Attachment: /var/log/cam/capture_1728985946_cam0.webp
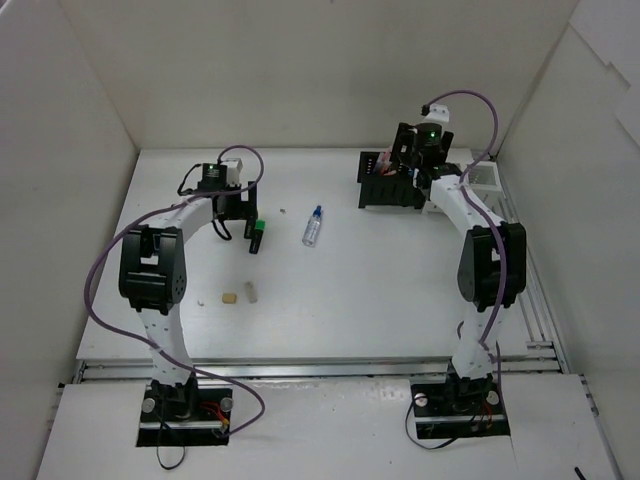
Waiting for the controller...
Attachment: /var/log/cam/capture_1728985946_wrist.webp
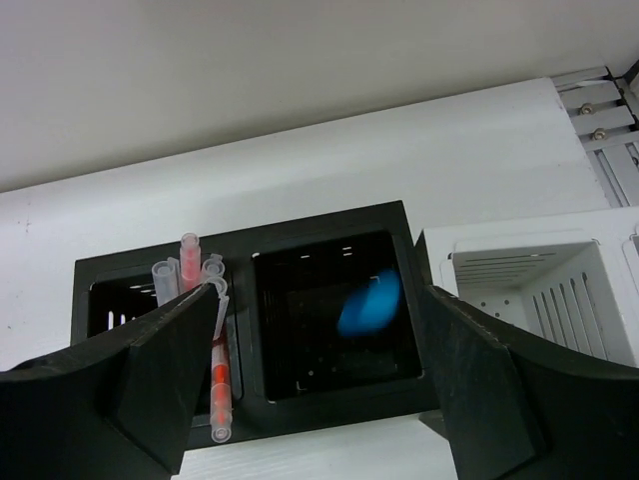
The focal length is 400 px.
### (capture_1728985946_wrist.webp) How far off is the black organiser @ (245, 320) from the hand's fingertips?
7 centimeters

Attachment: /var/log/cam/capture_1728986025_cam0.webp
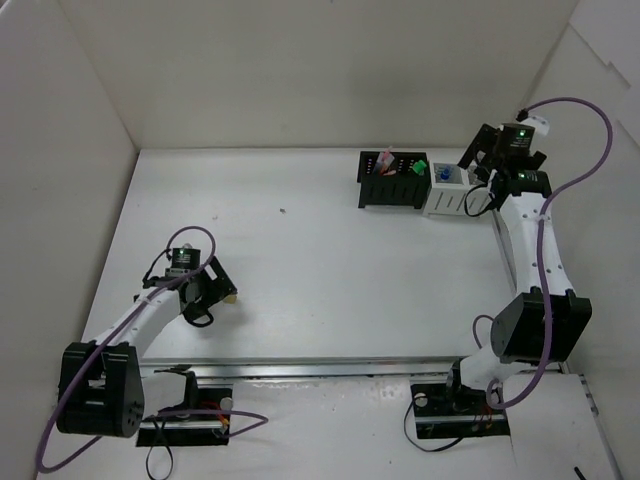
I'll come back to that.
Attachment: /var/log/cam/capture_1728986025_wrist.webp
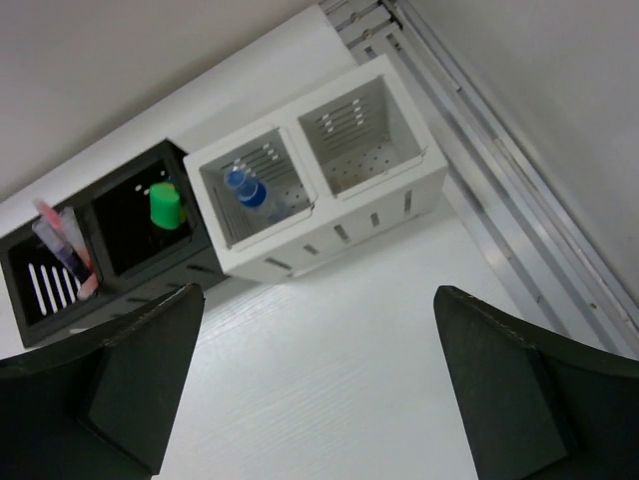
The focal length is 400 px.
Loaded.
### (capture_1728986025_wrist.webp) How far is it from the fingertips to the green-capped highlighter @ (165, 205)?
21 centimeters

